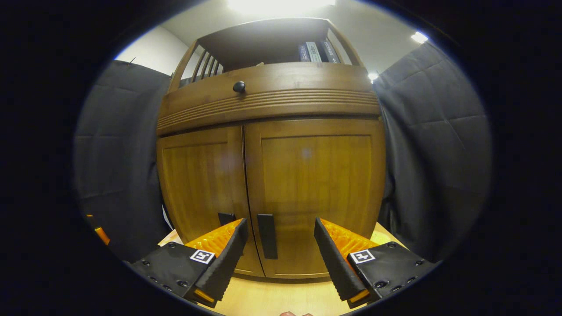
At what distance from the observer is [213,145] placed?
0.252m

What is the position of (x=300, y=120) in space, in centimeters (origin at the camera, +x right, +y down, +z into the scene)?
(3.2, -8.2, 23.5)

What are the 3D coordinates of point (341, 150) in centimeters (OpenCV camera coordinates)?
(10.5, -2.3, 23.0)

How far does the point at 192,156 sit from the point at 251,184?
0.149m

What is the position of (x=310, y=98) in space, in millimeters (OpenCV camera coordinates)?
(52, -132, 231)

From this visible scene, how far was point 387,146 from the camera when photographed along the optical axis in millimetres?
870

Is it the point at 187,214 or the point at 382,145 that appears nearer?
the point at 382,145

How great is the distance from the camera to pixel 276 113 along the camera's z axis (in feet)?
0.775

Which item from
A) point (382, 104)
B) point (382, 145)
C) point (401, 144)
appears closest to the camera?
point (382, 145)

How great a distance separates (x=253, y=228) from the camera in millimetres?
261

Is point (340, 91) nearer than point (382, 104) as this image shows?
Yes

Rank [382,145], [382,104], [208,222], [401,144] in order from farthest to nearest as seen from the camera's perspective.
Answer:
[382,104] → [401,144] → [208,222] → [382,145]

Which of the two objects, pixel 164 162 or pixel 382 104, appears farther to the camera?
pixel 382 104

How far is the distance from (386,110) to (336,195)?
1.122m

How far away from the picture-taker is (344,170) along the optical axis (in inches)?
9.14

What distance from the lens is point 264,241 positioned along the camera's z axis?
246 mm

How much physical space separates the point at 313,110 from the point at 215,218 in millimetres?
324

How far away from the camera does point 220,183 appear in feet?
0.846

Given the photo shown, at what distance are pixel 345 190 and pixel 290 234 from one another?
0.149 metres

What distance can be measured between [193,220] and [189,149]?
20.0 centimetres

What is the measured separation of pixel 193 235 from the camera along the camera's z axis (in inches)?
11.22

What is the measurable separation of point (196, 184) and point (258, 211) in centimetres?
15.2

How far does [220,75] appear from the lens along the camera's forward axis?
0.823 feet
